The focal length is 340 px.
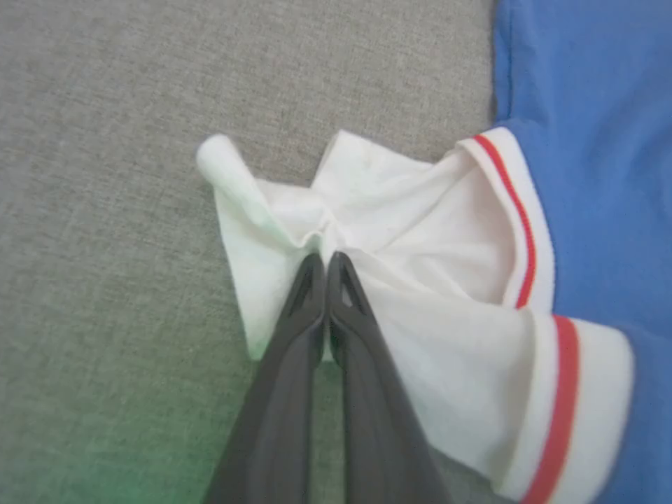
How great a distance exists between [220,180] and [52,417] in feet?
0.24

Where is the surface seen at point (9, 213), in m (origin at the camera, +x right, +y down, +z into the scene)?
(-0.091, -0.010, 0.086)

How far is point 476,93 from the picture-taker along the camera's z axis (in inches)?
5.45

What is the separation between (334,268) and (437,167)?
55mm

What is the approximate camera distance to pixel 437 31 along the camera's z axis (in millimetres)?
144

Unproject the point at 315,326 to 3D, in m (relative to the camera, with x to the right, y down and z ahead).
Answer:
(-0.005, 0.017, 0.078)

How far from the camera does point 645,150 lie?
0.15 metres

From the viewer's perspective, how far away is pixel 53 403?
80 millimetres

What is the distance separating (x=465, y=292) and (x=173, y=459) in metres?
0.10

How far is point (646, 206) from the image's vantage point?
5.79 inches

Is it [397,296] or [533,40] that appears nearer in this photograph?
[397,296]

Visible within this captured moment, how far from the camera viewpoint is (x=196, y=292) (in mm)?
94

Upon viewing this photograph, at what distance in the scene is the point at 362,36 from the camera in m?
0.13

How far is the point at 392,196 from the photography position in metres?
0.12

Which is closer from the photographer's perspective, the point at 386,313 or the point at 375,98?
the point at 386,313

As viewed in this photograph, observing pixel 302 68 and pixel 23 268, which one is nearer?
pixel 23 268

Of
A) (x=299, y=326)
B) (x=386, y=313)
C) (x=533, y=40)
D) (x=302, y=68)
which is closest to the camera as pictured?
(x=299, y=326)

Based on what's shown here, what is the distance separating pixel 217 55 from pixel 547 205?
0.422ft

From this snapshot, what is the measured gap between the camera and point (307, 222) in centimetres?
10.3

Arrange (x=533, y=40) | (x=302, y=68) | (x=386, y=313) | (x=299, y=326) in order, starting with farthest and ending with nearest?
(x=533, y=40), (x=302, y=68), (x=386, y=313), (x=299, y=326)

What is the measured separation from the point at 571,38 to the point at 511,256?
0.13 m

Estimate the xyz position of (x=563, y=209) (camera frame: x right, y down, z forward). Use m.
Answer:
(0.085, -0.016, 0.130)

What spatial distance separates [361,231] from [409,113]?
0.05m
